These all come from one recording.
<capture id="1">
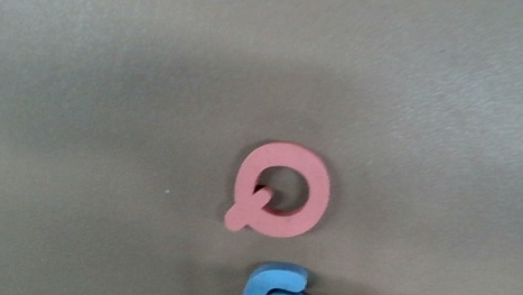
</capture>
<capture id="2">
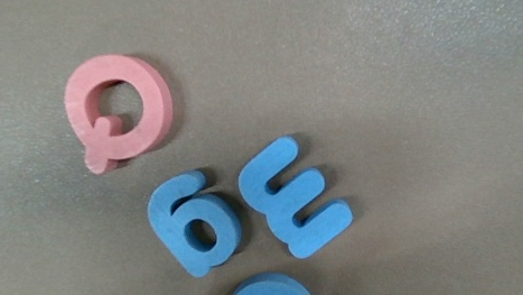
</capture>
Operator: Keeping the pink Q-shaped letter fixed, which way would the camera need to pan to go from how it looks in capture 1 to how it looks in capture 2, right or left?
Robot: Right
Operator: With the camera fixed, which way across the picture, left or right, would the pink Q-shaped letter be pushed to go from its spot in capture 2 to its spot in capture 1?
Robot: Right
